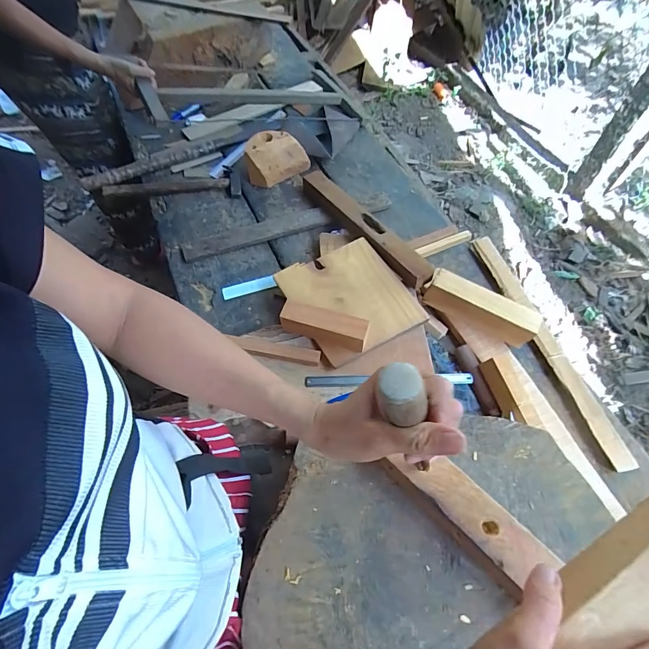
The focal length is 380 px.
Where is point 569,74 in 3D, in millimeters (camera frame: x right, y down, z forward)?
(1301, -1324, 2021)

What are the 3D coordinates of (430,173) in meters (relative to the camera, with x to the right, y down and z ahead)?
(0.494, -0.708, 1.783)

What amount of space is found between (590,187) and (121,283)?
1.981 m

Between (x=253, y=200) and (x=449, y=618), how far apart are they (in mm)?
885

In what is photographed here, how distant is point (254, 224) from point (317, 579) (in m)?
0.723

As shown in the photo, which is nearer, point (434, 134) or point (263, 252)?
point (263, 252)

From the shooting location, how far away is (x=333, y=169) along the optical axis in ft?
3.189

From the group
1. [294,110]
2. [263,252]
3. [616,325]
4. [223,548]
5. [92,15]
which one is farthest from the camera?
[616,325]

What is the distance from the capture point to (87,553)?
18.6 cm

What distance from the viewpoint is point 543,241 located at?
5.305 ft

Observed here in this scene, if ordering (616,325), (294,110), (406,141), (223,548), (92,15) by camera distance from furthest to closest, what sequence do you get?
(406,141) > (616,325) > (92,15) > (294,110) > (223,548)

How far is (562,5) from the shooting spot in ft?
6.041

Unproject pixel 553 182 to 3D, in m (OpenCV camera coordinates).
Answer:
(1.020, -0.631, 1.697)

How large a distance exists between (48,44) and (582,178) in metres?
1.861

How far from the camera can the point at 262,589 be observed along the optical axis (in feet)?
1.266

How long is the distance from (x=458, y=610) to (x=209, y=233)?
2.667 ft

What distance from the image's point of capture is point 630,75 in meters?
1.947

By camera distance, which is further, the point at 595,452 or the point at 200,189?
the point at 200,189

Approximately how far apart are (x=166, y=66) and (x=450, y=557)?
48.16 inches

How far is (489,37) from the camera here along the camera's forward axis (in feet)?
6.617

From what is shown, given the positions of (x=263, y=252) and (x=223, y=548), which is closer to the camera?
(x=223, y=548)

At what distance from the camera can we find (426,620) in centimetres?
38.2

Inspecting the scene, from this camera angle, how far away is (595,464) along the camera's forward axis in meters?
0.658
